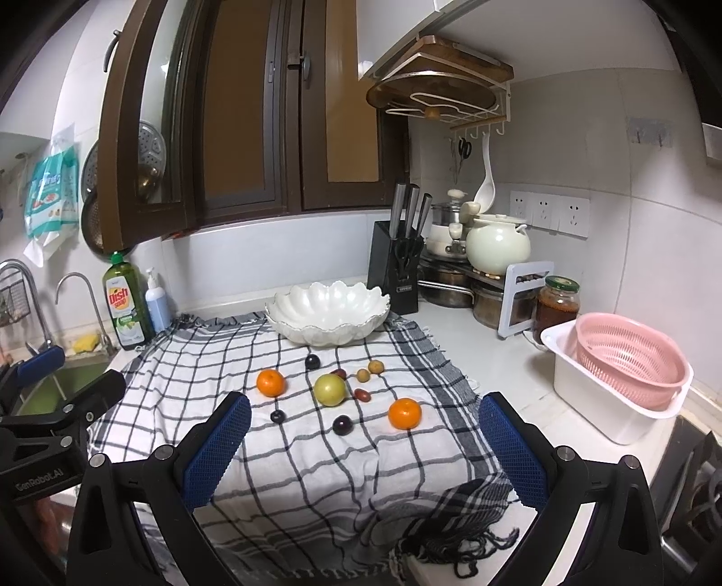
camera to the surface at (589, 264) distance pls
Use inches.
roughly 18.5 inches
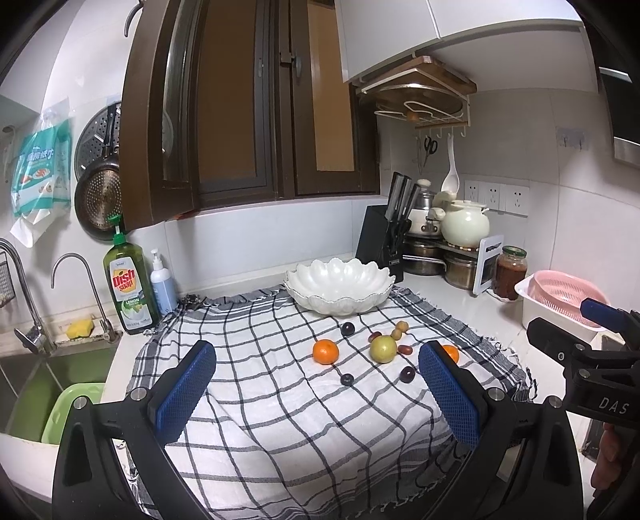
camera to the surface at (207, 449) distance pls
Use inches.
roughly 9.2 inches
